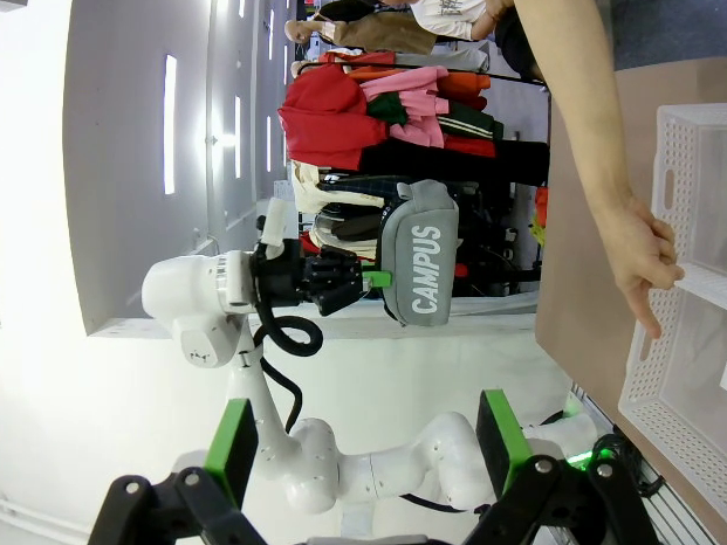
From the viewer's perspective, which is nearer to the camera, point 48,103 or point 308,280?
point 308,280

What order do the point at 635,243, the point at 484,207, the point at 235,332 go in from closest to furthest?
1. the point at 635,243
2. the point at 235,332
3. the point at 484,207

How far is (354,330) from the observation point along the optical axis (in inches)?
78.05

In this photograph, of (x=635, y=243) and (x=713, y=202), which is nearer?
(x=635, y=243)

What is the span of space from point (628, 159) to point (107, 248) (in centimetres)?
232.3

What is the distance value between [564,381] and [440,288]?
1.85 meters

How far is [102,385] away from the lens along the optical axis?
72.57 inches

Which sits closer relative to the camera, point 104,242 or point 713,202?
point 713,202

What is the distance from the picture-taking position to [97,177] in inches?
74.99

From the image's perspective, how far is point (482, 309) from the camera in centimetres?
225.7

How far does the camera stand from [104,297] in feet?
6.56

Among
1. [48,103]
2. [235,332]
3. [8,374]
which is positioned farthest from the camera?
[8,374]

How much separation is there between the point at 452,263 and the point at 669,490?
24.79 inches

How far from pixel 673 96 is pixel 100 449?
2.73 metres

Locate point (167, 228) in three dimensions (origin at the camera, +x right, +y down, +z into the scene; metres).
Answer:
(-1.426, -0.326, 2.879)

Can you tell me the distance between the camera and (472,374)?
1.99 meters

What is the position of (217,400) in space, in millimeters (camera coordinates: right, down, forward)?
(-697, 608, 1883)

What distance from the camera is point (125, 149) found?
86.25 inches

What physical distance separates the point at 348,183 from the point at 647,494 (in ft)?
4.95

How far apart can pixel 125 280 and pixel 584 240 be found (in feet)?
7.81

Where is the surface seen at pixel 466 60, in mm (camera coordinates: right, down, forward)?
(733, -1516, 2718)

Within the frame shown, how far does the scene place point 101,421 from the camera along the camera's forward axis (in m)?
1.89

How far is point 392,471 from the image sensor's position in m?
0.81
